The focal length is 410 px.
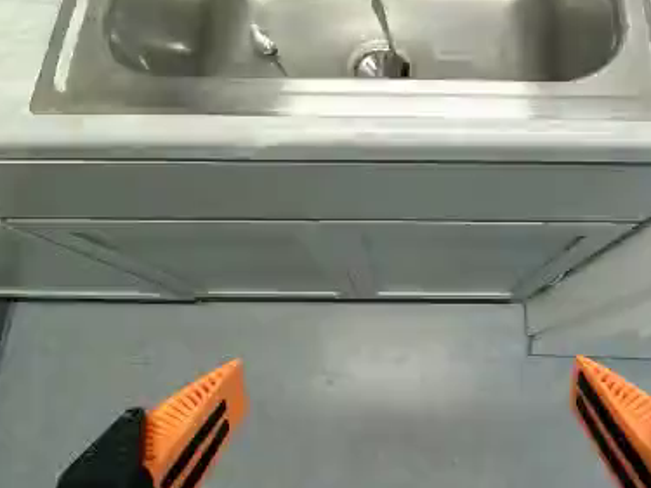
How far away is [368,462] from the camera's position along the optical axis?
41.65 inches

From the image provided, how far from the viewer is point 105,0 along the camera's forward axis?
49.2 cm

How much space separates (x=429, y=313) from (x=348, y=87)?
862 millimetres

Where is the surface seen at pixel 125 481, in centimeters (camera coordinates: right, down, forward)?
(-5.2, 6.3, 11.7)

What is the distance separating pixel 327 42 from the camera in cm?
69.3

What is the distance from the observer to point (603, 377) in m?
0.137

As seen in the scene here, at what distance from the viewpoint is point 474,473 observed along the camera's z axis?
3.296ft

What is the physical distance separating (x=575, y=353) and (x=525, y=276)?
338 millimetres

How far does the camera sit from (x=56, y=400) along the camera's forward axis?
1234 mm

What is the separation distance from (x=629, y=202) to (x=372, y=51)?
1.460ft

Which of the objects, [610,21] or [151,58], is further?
[151,58]

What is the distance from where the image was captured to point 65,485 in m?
0.116

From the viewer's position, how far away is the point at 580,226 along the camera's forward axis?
0.538m

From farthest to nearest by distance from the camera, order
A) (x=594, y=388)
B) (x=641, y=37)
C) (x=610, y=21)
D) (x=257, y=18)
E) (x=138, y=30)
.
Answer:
(x=257, y=18)
(x=138, y=30)
(x=610, y=21)
(x=641, y=37)
(x=594, y=388)

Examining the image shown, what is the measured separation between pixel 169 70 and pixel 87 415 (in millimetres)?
1029

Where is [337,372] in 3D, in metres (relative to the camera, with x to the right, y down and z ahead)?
(0.035, 0.356, 1.142)

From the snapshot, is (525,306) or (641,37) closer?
(641,37)

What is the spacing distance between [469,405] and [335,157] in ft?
2.980

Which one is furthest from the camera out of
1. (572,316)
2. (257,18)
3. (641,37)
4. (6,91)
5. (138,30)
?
(572,316)

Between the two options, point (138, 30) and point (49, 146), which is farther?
point (138, 30)

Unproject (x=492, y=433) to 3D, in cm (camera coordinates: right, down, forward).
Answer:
(44.3, 51.0, 102.7)

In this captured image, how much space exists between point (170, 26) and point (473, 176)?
1.381ft

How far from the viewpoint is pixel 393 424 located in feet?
3.534
